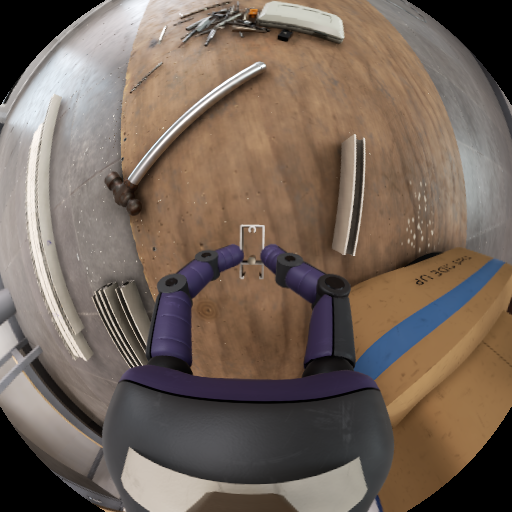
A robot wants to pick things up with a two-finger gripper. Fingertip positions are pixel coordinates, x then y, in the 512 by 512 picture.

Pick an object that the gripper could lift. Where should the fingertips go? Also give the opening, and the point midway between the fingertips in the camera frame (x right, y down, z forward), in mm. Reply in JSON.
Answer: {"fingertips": [[230, 28], [246, 38]], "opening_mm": 60, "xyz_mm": [-33, -411, 137]}

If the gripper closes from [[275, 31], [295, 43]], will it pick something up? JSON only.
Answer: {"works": true}

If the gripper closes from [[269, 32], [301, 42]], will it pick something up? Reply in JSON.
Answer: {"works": true}

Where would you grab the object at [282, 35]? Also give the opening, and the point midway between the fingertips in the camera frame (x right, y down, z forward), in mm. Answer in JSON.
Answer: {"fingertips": [[273, 33], [296, 40]], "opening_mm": 44, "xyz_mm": [53, -404, 142]}

